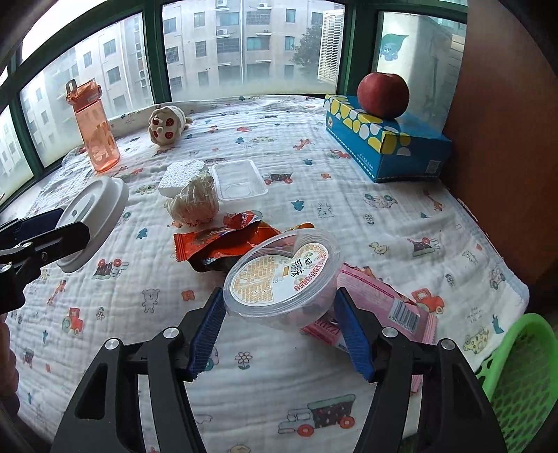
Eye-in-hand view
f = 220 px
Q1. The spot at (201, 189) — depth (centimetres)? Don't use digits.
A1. Twenty-one centimetres

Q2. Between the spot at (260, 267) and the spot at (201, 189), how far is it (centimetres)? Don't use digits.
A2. Thirteen centimetres

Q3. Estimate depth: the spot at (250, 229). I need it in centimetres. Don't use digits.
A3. Nineteen centimetres

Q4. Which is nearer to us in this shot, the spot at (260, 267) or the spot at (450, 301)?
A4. The spot at (260, 267)

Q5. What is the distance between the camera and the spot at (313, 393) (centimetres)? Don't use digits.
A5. Twelve centimetres

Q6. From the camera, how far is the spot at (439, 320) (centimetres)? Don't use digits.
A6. Fifteen centimetres

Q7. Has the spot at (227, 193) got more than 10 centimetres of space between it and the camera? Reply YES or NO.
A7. YES

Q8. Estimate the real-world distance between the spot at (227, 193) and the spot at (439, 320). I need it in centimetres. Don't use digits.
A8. Twenty-nine centimetres

